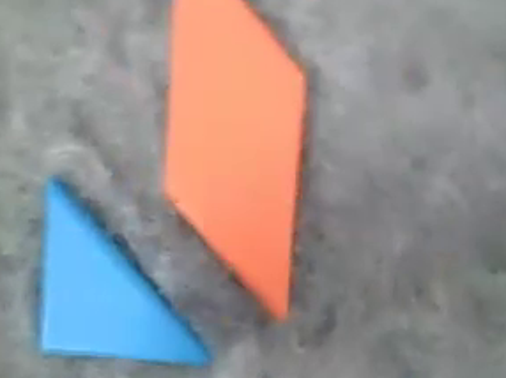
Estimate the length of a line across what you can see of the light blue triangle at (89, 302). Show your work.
Actual size ≈ 2.5 cm
Edge pixels: (39, 345), (137, 264)
Size in pixels = sqrt((137 - 39)^2 + (345 - 264)^2) = 127 px
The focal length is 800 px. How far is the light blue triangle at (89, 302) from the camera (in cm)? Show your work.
Distance from the camera = focal length * actual size / size in pixels = 800 * 2.5 / 127 = 15.7 cm
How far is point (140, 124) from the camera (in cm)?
16.0
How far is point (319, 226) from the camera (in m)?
0.163
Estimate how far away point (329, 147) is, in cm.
16.2
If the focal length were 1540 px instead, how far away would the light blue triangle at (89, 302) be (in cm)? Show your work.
Distance from the camera = focal length * actual size / size in pixels = 1540 * 2.5 / 127 = 30.3 cm
